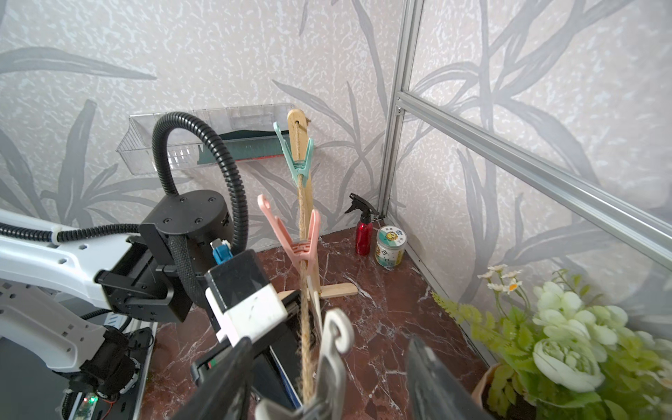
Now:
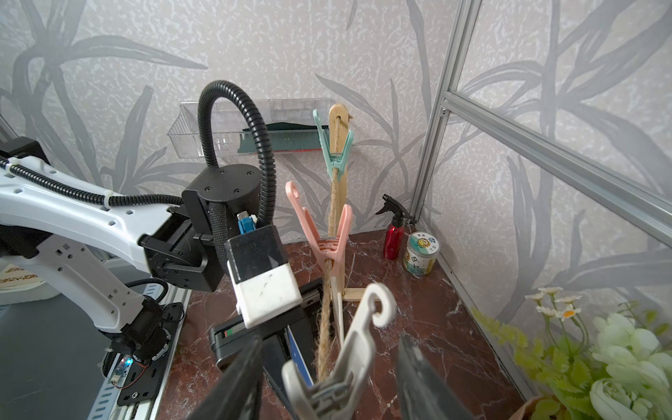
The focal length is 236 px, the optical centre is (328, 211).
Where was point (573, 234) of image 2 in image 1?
[516, 215]
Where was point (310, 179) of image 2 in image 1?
[278, 184]
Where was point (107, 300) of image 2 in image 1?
[62, 338]
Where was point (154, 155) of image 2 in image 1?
[104, 173]
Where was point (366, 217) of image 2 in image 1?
[337, 217]
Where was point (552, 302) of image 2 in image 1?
[500, 278]
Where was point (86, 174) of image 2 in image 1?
[23, 200]
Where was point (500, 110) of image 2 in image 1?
[447, 107]
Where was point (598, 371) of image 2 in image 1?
[538, 333]
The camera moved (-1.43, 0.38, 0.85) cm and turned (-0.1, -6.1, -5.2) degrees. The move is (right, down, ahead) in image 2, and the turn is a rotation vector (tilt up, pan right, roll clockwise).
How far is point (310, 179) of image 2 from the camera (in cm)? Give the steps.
Same point in image 1: (278, 184)
Lens distortion: small
Corrected for the turn = (278, 184) rotated by (0.1, 6.1, 5.2) degrees = (306, 181)
Parallax in x = 306 - 310 = -4 px, too small to triangulate
Estimated depth ≈ 72.3 cm
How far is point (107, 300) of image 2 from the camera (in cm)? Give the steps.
Same point in image 1: (62, 338)
Lens distortion: small, but non-square pixels can throw off triangulation
Estimated depth ≈ 40.1 cm
